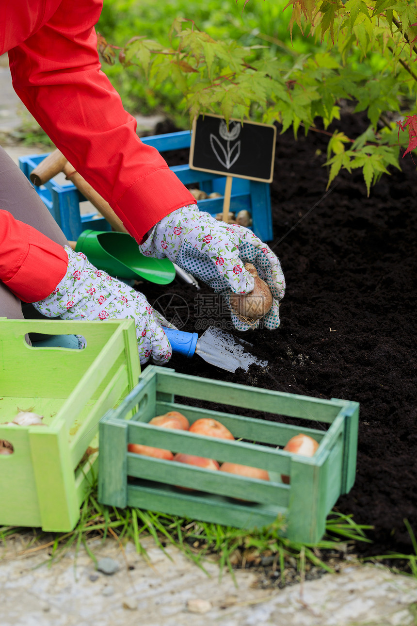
Q: Camera distance of the teal wooden crate at (218, 485)? Measure in meters.
A: 0.90 metres
Q: Give the 3D distance separating the gardening glove at (217, 256) and the teal wooden crate at (218, 485). Measure in meters.
A: 0.32 metres
Q: Give me the range from the camera to the green plastic scoop at (122, 256). Measure in meters.
A: 1.40 metres
Q: is the camera less than 0.6 metres away from the hand trowel at (215, 349)
Write 1 for yes and 0 for no.
A: 0
